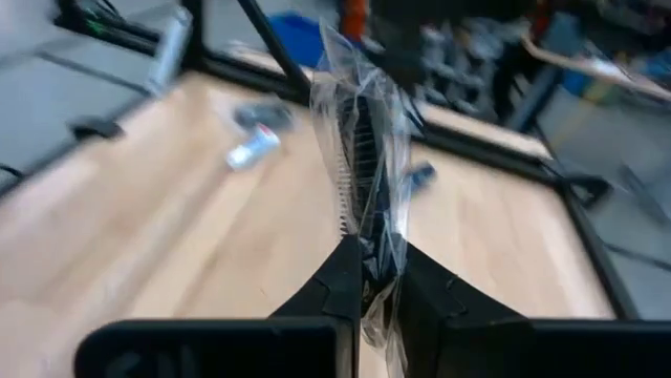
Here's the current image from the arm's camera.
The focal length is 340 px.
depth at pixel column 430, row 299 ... 0.064 metres.
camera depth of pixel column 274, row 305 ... 0.337 metres.
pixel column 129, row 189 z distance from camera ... 0.399 metres.
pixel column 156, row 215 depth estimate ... 0.381 metres.
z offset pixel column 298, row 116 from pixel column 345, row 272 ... 0.531 metres.
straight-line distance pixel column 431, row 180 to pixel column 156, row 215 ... 0.400 metres.
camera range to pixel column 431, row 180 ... 0.554 metres.
